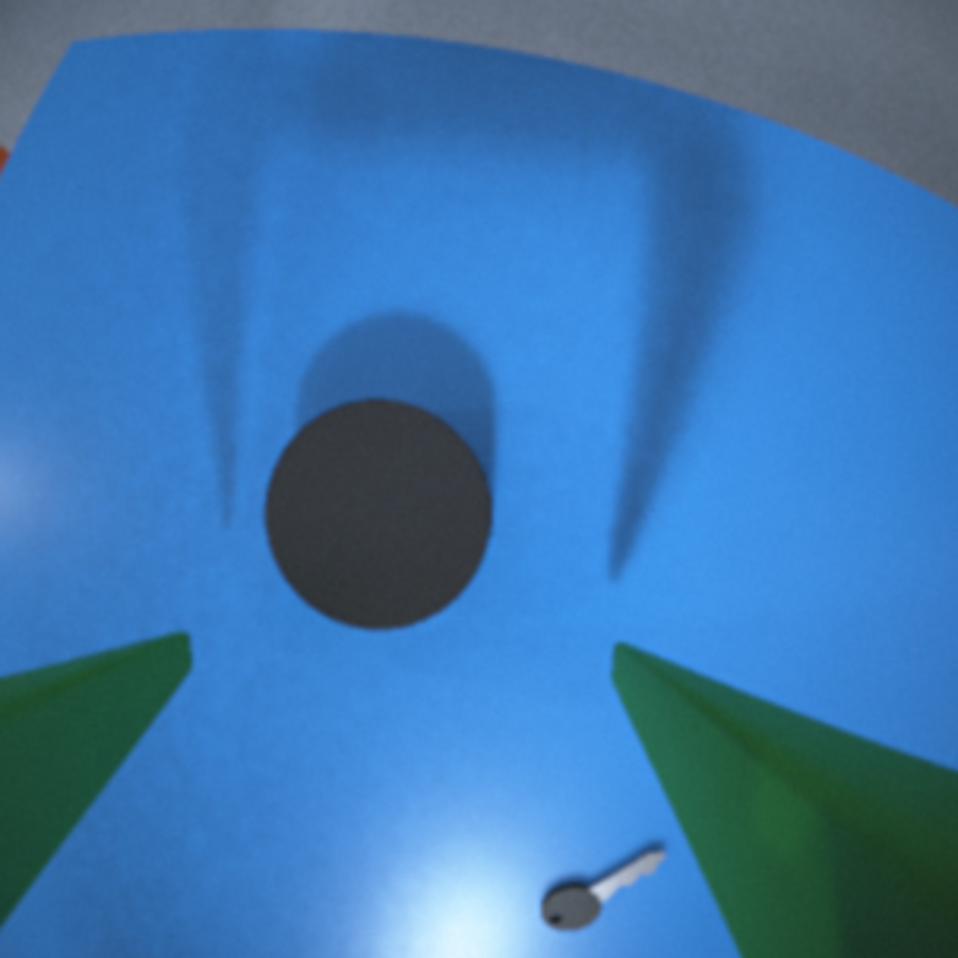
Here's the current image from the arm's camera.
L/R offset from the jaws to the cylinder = Left: 4 millimetres.
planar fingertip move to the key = Right: 54 millimetres, down: 84 millimetres.
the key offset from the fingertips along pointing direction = 5 millimetres.
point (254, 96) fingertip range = 182 millimetres.
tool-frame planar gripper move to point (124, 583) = Left: 87 millimetres, up: 6 millimetres.
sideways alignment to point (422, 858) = Right: 5 millimetres.
